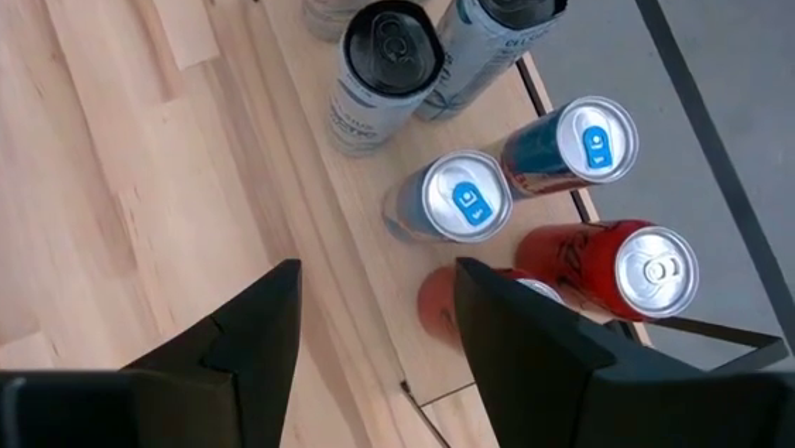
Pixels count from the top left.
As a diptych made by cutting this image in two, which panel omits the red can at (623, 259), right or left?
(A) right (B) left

(B) left

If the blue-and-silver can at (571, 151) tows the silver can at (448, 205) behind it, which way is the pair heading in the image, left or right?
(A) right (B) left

(A) right

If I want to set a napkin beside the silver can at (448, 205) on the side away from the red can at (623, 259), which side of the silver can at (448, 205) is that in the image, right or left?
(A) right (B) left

(B) left

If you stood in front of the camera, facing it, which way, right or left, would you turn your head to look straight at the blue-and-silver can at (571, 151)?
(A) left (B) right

(A) left

